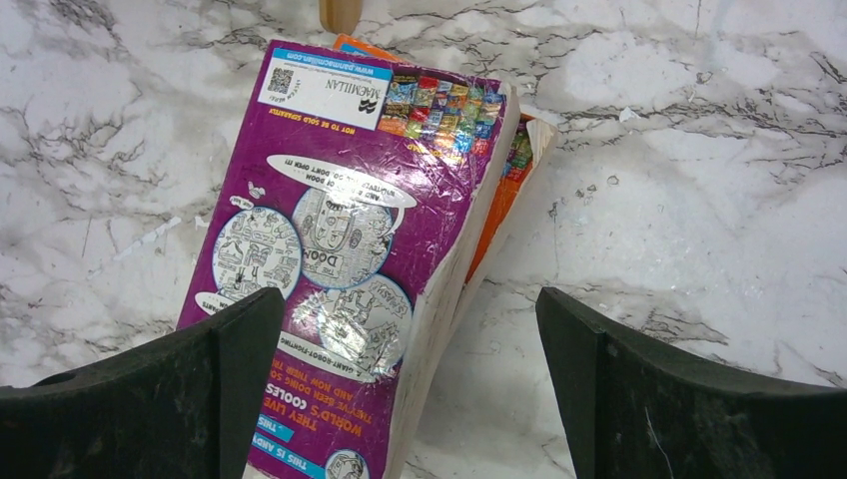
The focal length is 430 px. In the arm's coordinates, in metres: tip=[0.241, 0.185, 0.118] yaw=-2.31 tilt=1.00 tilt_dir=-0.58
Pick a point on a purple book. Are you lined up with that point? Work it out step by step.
Purple book: at (345, 215)
Spot straight below the gripper: (426, 294)
Error right in the image ≈ -0.037 m
Error up in the image ≈ 0.035 m
Image right, in the arm's axes = (cos(yaw), sin(yaw)) = (cos(-2.31), sin(-2.31)) = (-0.674, -0.739)
Image up, in the arm's axes = (-sin(yaw), cos(yaw)) = (0.739, -0.674)
Move = error right × image right + error up × image up = -0.037 × (-0.674, -0.739) + 0.035 × (0.739, -0.674) = (0.051, 0.004) m
Goal = tip + move = (0.241, 0.185) + (0.051, 0.004) = (0.292, 0.189) m
Length of the move = √(0.051² + 0.004²) = 0.051 m
Lined up (within 0.02 m)? 0.051 ≥ 0.02, so no
